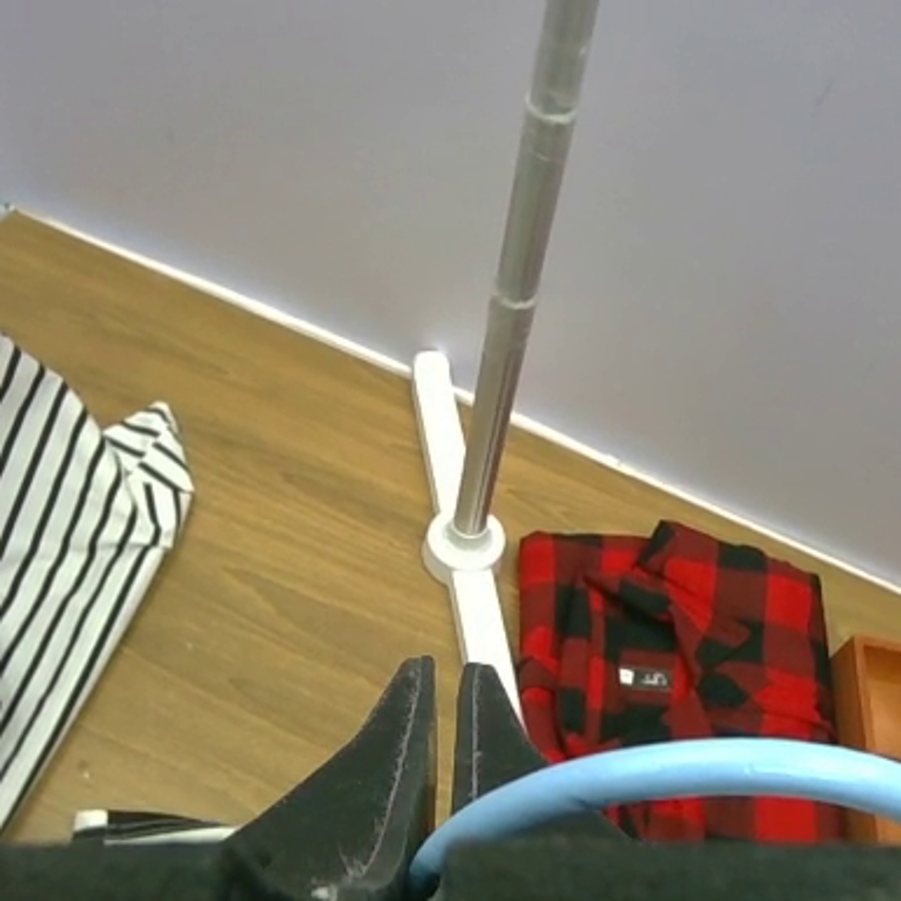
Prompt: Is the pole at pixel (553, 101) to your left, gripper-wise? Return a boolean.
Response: false

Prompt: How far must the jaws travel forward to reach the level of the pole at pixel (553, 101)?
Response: Still 30.9 cm.

